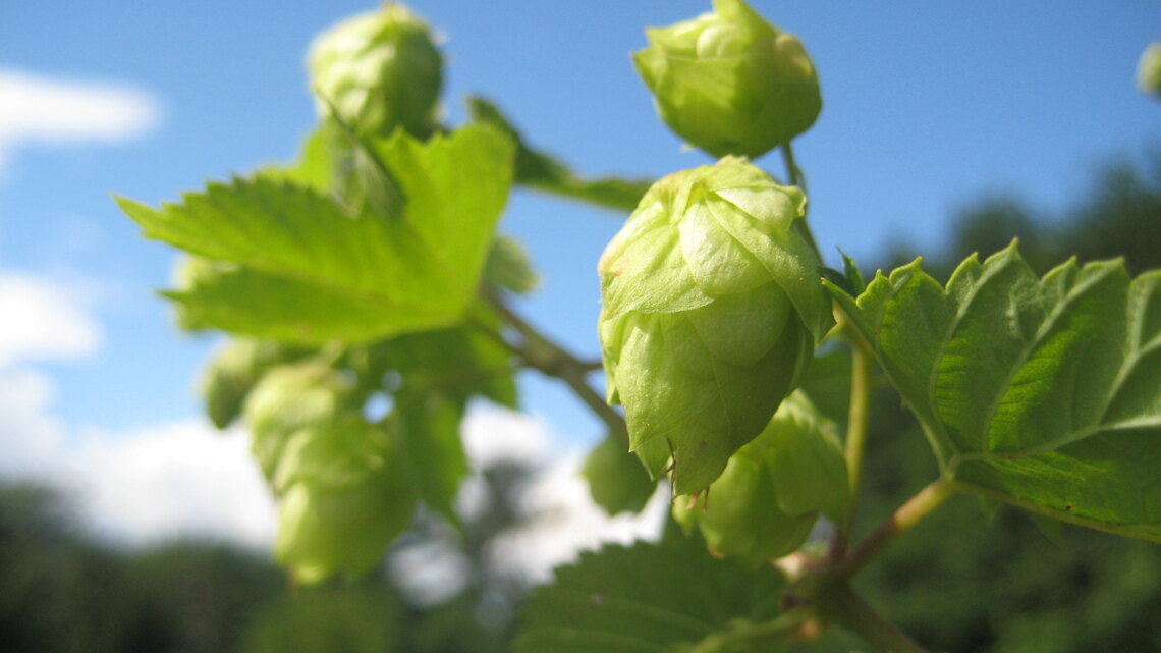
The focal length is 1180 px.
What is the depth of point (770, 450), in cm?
13.1
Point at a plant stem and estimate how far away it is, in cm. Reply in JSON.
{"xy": [859, 410], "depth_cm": 15.1}
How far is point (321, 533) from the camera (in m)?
0.183
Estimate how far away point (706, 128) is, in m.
0.137
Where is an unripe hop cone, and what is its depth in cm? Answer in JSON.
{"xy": [708, 315], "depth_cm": 10.5}
